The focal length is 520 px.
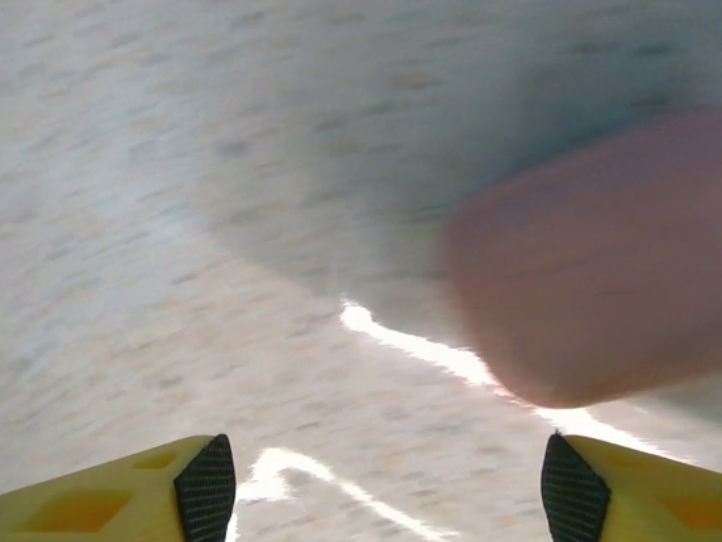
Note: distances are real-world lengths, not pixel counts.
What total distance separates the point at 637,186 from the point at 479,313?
4.0 cm

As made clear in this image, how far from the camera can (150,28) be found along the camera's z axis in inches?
4.88

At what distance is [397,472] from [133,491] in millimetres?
77

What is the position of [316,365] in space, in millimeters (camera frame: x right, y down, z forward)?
(-11, 24, 133)

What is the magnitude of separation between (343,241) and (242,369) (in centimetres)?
5.0

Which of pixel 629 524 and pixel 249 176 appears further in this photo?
pixel 249 176

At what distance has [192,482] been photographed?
77 millimetres

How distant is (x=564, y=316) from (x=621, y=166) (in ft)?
0.10

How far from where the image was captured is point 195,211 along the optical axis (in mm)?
134

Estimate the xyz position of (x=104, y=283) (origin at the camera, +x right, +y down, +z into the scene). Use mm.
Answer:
(-76, 4, 155)

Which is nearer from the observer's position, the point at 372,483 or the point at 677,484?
the point at 677,484

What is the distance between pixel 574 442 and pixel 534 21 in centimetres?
7.4

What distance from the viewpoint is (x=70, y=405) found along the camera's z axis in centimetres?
17.8

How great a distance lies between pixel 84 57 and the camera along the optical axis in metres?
0.13

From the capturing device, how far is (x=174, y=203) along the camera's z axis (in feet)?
0.45

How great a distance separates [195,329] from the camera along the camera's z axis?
145mm

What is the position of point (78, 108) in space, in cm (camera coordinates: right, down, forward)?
(-7.6, -4.4, 14.0)

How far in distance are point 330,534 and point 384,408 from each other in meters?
0.05

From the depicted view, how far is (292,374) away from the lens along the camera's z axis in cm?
13.6

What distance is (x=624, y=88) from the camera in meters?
0.09

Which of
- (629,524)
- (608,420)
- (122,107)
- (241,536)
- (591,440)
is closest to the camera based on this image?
(629,524)

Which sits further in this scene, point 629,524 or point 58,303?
point 58,303

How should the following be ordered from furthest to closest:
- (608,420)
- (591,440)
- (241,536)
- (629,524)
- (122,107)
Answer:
(241,536), (122,107), (608,420), (591,440), (629,524)
